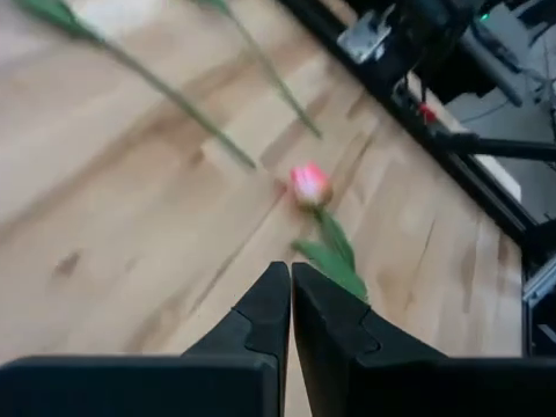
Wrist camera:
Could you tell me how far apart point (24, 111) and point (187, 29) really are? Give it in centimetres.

They're about 20.9 centimetres apart.

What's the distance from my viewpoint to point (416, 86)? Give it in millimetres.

620 millimetres or so.

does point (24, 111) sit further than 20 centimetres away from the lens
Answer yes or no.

yes

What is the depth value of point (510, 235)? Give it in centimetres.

61.7 centimetres from the camera.

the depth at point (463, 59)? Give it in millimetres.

798 millimetres or so.

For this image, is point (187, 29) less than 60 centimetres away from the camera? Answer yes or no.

yes

